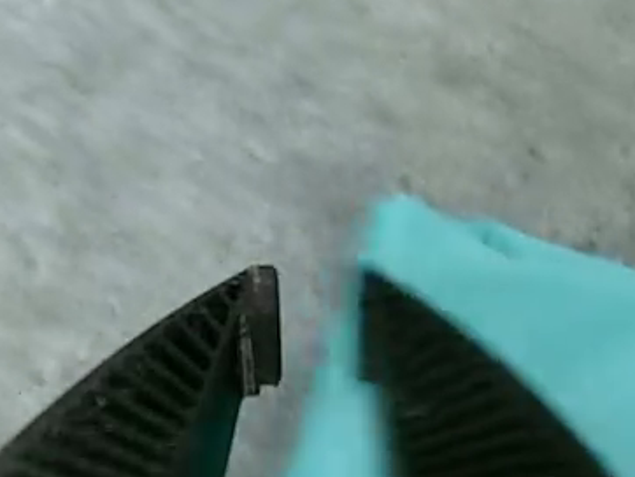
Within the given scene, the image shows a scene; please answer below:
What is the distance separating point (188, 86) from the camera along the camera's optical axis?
14.6 cm

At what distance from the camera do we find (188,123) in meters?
0.147

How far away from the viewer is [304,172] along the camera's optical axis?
153 millimetres

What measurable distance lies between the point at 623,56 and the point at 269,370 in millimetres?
97

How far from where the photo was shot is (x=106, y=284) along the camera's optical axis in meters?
0.150

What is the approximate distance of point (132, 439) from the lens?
94 mm

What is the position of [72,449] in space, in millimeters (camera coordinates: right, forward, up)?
(-27, 92, -23)

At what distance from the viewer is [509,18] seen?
6.10 inches

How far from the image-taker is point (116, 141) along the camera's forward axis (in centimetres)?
14.6

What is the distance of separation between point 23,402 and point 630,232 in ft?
0.408

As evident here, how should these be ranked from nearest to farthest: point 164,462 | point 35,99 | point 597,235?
point 164,462 < point 35,99 < point 597,235

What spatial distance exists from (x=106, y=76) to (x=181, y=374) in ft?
0.205

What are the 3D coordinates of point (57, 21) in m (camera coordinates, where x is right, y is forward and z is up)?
(-0.047, 0.140, 0.039)

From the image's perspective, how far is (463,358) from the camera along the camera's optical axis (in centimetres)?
10.7

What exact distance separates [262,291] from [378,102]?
0.049 meters

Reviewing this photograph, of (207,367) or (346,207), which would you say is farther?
(346,207)

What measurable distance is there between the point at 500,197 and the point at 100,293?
0.080m

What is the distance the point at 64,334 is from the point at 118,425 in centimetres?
6.0

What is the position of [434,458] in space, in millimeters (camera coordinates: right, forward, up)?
(13, 89, -24)

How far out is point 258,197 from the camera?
0.152 meters

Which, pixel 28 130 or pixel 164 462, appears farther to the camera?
pixel 28 130

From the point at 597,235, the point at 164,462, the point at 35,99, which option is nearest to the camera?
the point at 164,462
